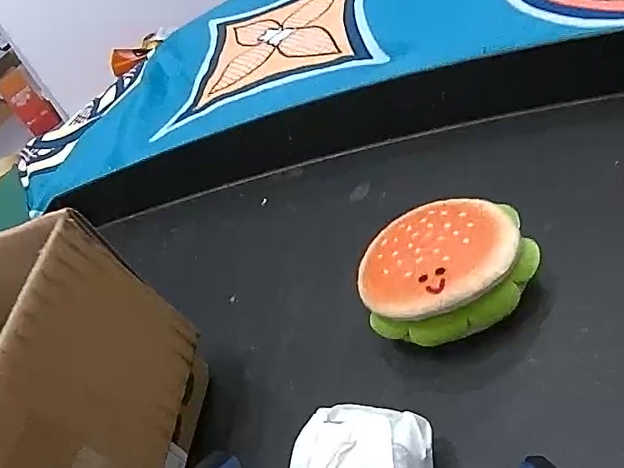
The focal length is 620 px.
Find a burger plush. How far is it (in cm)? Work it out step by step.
Location: (449, 266)
Edges: (362, 302), (528, 238)
Size in the image = √((528 - 362)² + (302 - 238)²) = 178 px
True size ≈ 5.9 cm
Distance = focal length · true size / size in the image = 620 · 5.9 / 178 = 20.6 cm
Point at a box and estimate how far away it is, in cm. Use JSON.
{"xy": [88, 398], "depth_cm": 17.6}
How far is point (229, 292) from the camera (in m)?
0.277
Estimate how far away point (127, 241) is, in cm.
34.2
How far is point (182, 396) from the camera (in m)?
0.214
